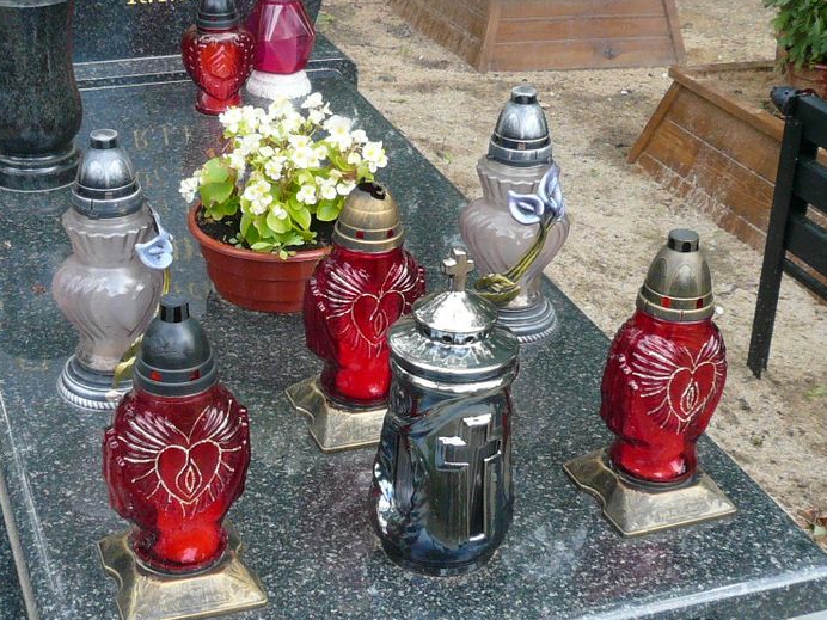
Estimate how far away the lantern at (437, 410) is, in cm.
144.7
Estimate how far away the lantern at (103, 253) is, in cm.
171.0
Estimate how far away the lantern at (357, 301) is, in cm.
168.3
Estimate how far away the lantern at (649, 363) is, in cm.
155.3
